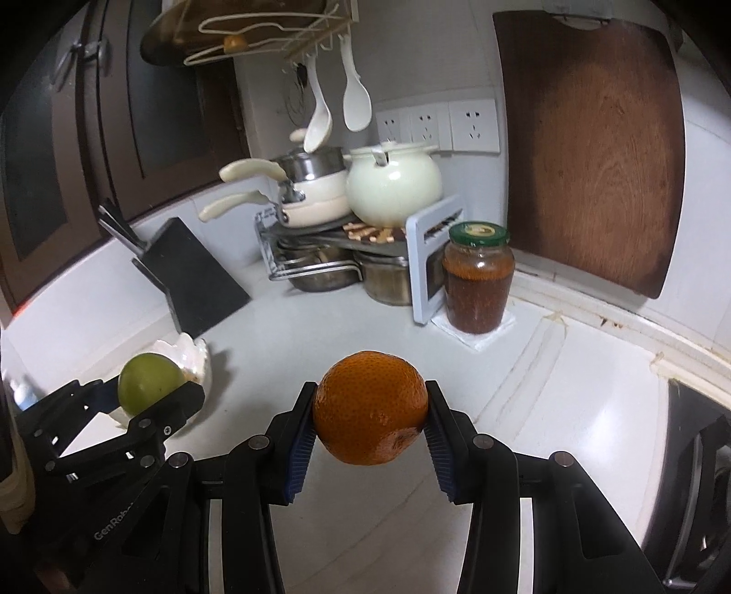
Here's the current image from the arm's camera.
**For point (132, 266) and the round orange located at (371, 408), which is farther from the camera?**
point (132, 266)

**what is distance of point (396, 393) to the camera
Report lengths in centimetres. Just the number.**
8.9

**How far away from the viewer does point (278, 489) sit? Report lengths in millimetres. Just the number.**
61

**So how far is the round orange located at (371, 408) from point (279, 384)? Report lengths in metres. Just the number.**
0.312

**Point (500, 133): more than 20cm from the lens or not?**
Yes.

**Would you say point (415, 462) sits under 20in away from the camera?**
Yes.

